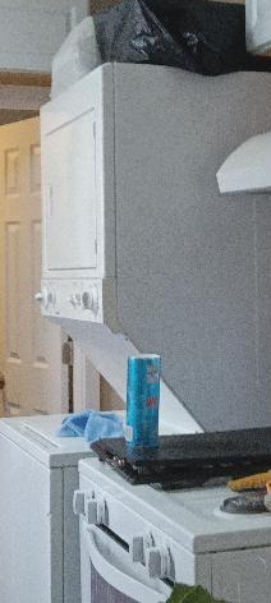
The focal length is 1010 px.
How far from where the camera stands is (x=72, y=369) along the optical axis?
4.25 meters

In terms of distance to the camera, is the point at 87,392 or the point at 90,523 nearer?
the point at 90,523

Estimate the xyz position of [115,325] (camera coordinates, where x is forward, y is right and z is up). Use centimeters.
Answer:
(278, -5, -6)

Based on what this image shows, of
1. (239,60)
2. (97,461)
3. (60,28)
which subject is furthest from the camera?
(60,28)

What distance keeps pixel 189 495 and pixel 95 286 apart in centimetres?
85

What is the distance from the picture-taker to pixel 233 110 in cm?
285

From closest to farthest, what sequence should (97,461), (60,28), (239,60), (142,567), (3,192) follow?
(142,567)
(97,461)
(239,60)
(60,28)
(3,192)

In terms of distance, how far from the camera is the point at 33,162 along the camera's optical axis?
4.34 meters

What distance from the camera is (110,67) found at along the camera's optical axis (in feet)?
8.90

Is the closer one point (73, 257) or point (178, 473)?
point (178, 473)

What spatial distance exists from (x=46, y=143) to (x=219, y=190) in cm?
77

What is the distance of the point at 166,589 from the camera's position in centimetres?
187

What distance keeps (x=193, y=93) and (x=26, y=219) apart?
178cm

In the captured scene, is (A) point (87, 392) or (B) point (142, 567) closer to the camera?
(B) point (142, 567)

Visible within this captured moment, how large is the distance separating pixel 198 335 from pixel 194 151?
0.52m

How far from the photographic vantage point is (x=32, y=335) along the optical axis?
14.8 ft

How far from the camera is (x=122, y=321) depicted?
2.77 meters

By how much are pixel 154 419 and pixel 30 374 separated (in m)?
2.24

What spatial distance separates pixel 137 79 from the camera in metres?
2.74

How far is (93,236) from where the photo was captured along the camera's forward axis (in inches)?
112

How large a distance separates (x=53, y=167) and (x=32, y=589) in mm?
1301

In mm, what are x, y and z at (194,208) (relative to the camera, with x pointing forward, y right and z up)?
(2823, 166, 260)

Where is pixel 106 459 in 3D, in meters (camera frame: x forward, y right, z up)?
(2.34, -0.07, -0.36)
